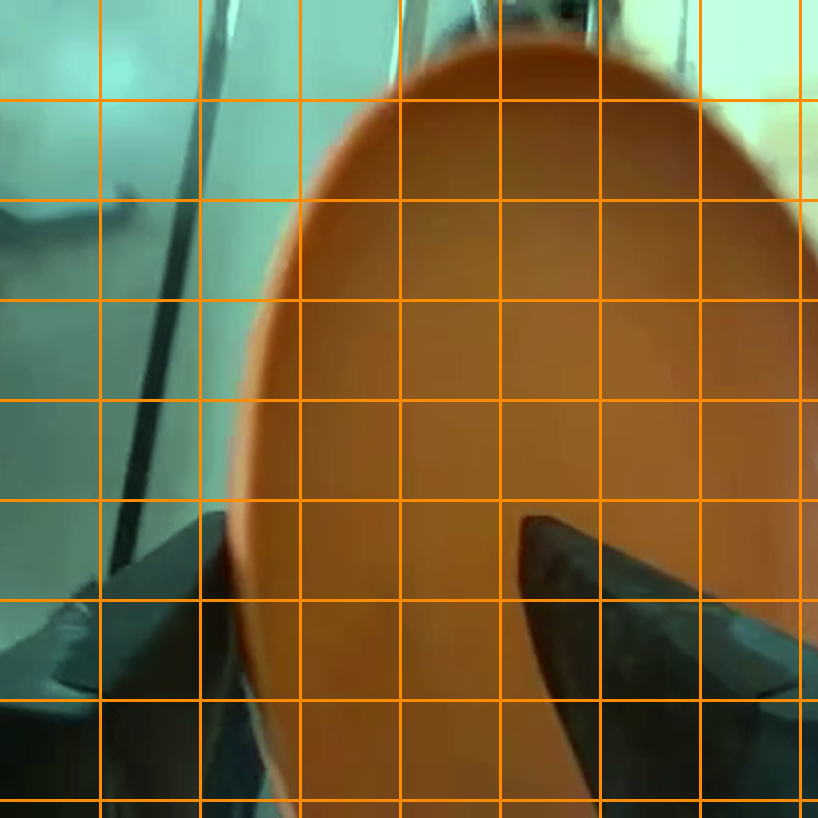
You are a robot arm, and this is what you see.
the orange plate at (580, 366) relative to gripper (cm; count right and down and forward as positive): 5, -1, 5
